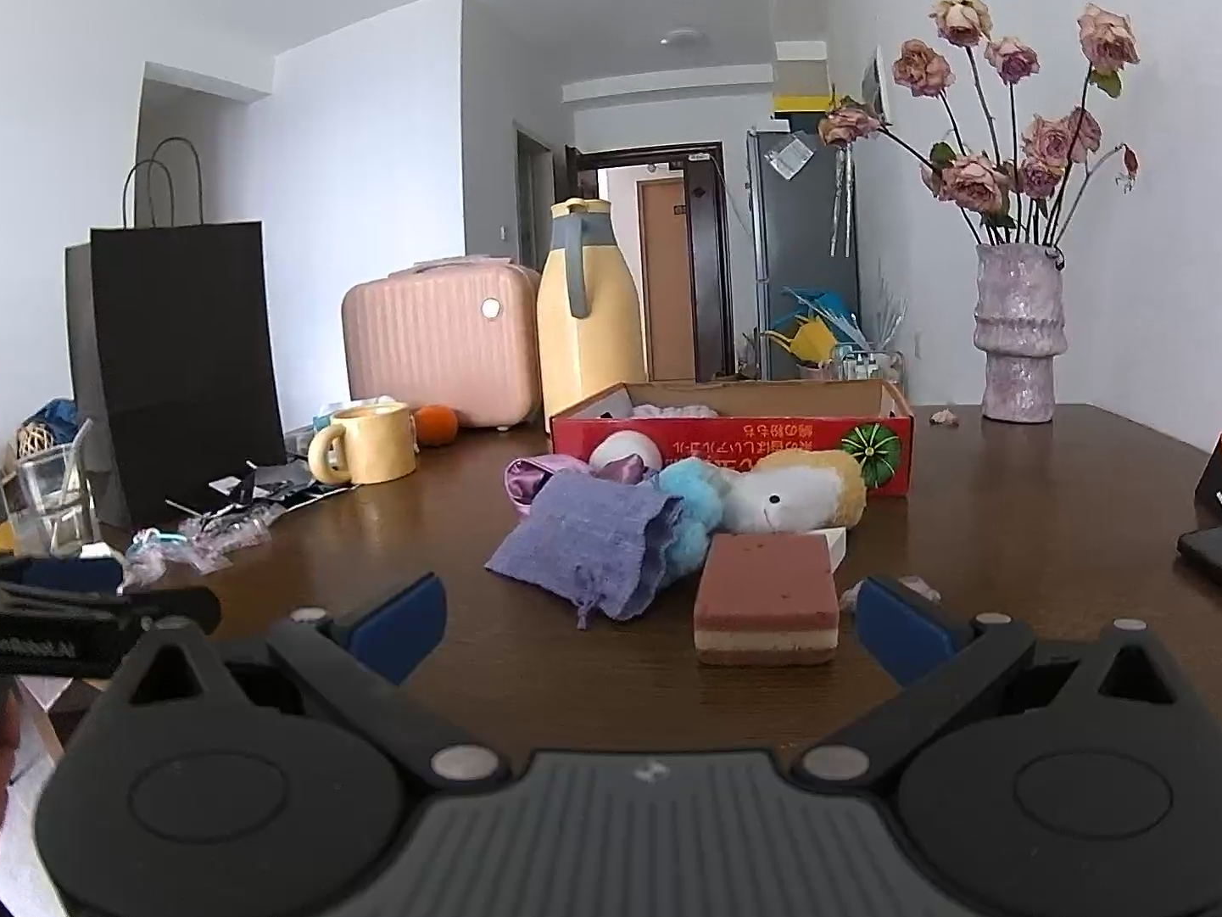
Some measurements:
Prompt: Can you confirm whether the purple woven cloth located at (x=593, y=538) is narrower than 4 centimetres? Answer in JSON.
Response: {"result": false}

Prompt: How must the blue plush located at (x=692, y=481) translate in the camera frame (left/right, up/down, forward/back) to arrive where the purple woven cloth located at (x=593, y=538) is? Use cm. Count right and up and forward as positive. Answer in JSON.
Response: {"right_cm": -6.0, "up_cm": -3.2, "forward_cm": -2.5}

